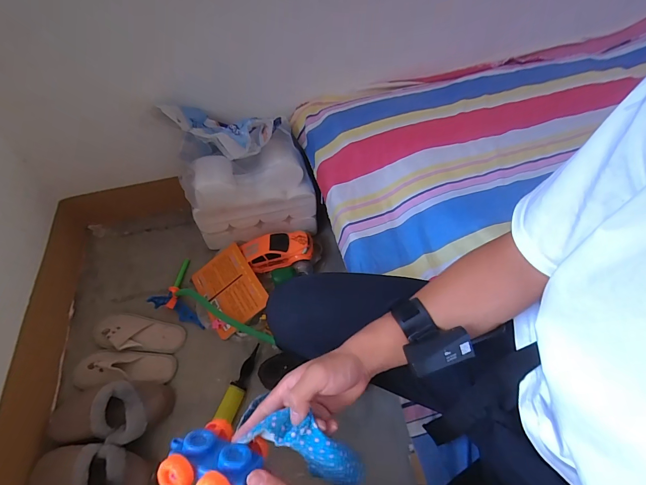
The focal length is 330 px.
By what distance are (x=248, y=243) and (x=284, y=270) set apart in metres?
0.173

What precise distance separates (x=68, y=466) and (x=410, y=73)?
1.313 metres

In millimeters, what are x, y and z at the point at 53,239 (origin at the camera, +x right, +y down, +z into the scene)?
(-845, -9, 1038)

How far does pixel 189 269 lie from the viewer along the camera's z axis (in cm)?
107.5

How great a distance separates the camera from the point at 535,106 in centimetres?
92.1

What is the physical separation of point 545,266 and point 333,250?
0.790 m

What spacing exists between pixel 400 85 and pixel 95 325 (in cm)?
116.3

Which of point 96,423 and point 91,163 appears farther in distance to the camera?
point 91,163

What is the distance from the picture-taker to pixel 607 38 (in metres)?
1.065

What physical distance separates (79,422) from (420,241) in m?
0.897

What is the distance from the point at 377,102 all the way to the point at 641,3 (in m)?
0.887

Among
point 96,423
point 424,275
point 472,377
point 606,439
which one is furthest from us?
point 96,423

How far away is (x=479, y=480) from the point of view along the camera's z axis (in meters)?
0.405

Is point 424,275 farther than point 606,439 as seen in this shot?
Yes

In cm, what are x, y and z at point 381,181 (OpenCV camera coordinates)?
(14.5, -15.0, 82.0)

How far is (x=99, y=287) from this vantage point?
1.036 m

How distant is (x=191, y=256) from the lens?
1107 millimetres

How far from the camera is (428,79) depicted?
3.440 ft

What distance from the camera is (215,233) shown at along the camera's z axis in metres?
1.030

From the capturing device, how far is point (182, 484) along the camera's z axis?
31.4 cm

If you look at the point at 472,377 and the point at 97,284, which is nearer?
the point at 472,377

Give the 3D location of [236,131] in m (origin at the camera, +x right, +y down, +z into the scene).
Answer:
(-0.223, -0.284, 0.849)

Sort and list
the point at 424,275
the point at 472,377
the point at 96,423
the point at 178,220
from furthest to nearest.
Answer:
the point at 178,220 > the point at 96,423 > the point at 424,275 > the point at 472,377
